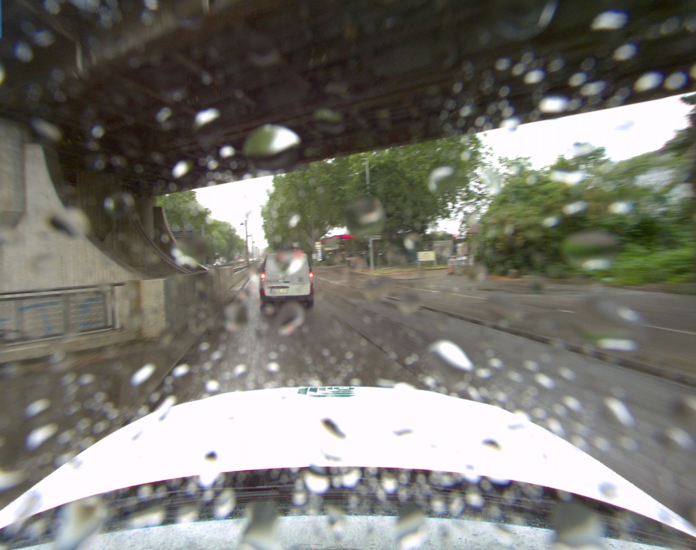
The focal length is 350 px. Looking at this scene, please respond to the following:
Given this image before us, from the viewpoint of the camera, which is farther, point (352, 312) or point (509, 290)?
point (509, 290)

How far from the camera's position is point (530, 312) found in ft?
28.8

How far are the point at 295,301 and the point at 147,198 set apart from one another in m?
11.1

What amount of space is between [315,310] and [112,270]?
5.46 metres

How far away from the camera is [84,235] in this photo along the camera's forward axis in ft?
25.2

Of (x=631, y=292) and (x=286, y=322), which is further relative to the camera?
(x=631, y=292)

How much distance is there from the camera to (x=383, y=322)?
8412 millimetres

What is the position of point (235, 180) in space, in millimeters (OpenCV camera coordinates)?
(-5432, -4452, 16051)

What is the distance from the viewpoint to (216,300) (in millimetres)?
11850

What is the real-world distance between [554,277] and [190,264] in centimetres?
1715

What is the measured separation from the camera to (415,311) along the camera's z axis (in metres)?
10.0

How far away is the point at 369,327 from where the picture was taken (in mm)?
8044

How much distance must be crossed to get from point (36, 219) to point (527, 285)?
15.9 meters

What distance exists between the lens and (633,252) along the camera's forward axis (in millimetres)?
14259

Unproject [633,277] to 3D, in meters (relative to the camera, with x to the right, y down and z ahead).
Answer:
(9.13, 0.04, 12.06)

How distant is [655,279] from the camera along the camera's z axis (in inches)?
454

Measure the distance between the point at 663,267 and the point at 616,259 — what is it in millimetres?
3032

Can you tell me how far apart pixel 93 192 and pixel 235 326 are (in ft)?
25.9

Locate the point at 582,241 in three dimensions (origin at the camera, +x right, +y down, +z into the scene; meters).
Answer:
(10.54, -1.55, 16.69)

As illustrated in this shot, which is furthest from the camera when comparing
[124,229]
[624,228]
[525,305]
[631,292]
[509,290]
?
[624,228]

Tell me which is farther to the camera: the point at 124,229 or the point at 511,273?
the point at 511,273

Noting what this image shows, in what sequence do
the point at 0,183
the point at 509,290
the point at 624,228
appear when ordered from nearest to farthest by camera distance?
the point at 0,183 < the point at 509,290 < the point at 624,228

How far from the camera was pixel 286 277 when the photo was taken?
407 inches
